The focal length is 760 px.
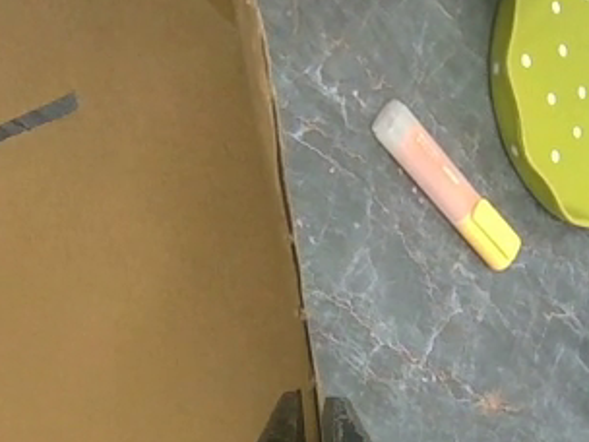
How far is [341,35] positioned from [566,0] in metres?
0.175

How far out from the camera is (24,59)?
0.660 ft

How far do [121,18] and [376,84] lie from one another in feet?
0.789

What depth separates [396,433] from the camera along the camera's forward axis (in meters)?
0.388

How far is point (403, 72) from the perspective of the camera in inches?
16.07

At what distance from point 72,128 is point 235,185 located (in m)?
0.056

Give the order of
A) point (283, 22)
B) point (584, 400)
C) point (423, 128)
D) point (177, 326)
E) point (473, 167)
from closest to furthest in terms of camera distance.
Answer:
point (177, 326)
point (283, 22)
point (423, 128)
point (473, 167)
point (584, 400)

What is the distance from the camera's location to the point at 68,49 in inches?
7.39

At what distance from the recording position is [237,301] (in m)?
0.167

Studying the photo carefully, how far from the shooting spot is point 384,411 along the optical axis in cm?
38.5

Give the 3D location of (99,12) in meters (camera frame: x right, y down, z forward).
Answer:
(-0.043, -0.046, 0.176)

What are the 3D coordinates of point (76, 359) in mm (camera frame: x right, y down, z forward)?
(-62, 39, 214)

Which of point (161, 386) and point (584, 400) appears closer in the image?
point (161, 386)

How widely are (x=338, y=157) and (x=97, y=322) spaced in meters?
0.199

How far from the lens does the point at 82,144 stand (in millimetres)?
193

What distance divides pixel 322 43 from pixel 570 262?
223 millimetres

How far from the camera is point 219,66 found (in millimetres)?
154

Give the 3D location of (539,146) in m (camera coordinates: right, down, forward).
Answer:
(0.147, -0.044, 0.454)

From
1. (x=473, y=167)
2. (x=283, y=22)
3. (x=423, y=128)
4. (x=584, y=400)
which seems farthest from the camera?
(x=584, y=400)

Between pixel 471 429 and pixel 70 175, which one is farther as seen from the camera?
pixel 471 429

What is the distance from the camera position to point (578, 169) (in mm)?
474

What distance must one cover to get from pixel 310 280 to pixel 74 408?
16.4 cm

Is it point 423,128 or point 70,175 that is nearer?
point 70,175
